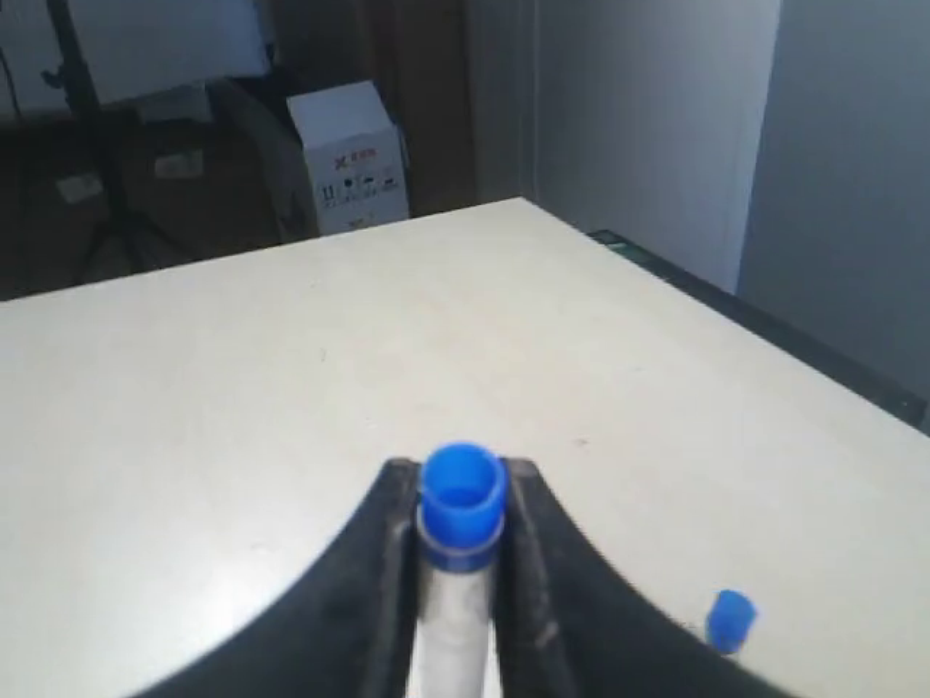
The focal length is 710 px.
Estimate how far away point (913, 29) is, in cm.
69.8
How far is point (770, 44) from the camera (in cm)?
87.1
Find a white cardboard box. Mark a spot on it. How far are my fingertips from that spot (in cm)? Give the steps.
Where the fingertips would meet: at (459, 508), depth ≈ 12.0 cm
White cardboard box: at (349, 176), depth ≈ 151.8 cm
Ahead = object depth - fingertip depth = 151.8 - 12.0 = 139.8 cm
Right of the fingertips ≈ -24.0 cm
Down from the fingertips ≈ -33.1 cm
Distance = √(ahead² + right² + down²) = √(139.8² + (-24.0)² + (-33.1)²) = 145.7 cm
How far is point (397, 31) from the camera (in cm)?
155.0
